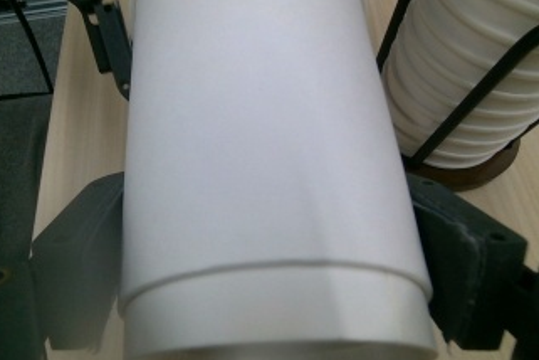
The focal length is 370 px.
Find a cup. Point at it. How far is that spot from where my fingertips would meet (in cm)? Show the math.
Where the fingertips would meet: at (253, 194), depth ≈ 11.2 cm
Cup: at (264, 180), depth ≈ 6.4 cm
Forward = object depth − fingertip depth = 6.4 − 11.2 = -4.8 cm
Right of the fingertips ≈ -0.2 cm
Down from the fingertips ≈ -0.5 cm
Straight-line distance = √(forward² + right² + down²) = √((-4.8)² + (-0.2)² + (-0.5)²) = 4.8 cm
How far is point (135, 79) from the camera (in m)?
0.087
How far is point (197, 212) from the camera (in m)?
0.064
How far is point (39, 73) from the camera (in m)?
1.158
